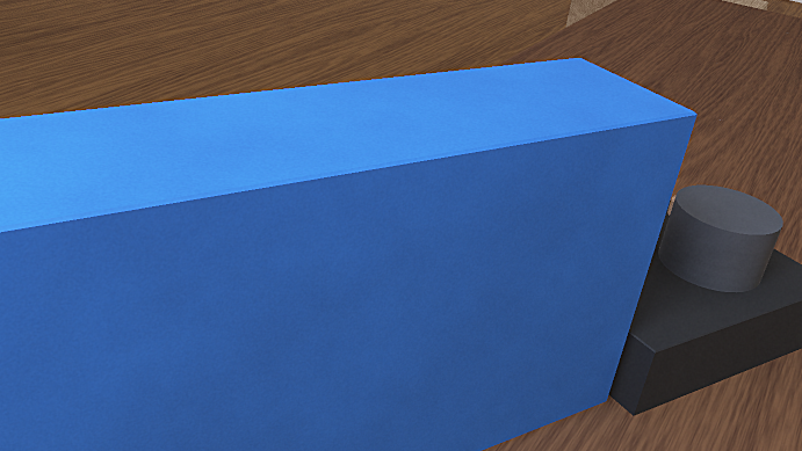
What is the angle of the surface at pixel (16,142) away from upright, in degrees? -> 90
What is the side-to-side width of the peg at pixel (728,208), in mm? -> 43
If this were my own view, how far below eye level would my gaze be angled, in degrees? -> 29
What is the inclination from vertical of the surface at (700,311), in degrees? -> 90
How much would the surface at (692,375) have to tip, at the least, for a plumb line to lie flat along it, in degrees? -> 0
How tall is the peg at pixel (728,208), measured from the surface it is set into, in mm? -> 27
